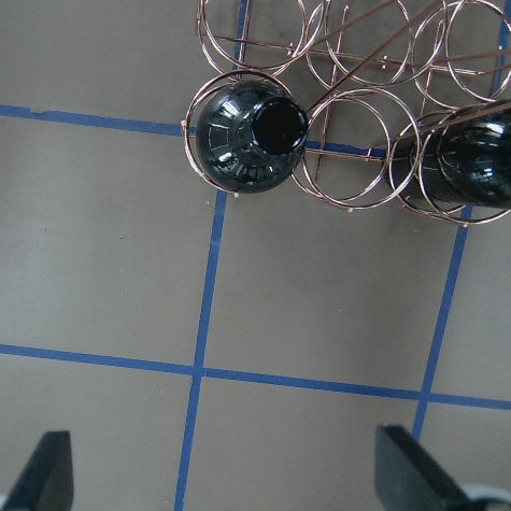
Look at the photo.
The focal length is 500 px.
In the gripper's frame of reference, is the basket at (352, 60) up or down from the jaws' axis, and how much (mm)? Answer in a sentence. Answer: In the gripper's frame, the basket at (352, 60) sits relative to its pointing line, up or down, at 209 mm up.
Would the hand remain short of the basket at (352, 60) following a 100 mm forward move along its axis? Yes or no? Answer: yes
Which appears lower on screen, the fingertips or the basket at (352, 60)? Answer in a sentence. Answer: In the picture, the fingertips appear lower than the basket at (352, 60).
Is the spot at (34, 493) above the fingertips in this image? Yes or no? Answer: No.
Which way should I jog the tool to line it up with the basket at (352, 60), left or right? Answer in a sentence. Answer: From the hand's current position, the basket at (352, 60) is to the right.
